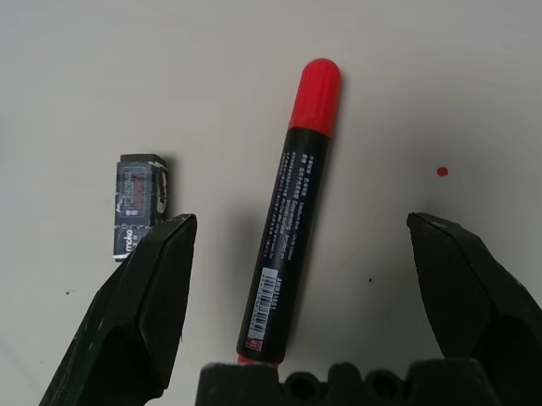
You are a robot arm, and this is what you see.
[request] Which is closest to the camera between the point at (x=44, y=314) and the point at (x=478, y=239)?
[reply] The point at (x=478, y=239)
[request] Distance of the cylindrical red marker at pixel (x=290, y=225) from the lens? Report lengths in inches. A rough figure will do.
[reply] ~5in
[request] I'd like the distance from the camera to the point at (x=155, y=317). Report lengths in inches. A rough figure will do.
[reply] ~3in
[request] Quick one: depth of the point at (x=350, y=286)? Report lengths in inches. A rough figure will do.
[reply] ~6in
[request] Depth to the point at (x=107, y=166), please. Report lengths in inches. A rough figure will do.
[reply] ~6in
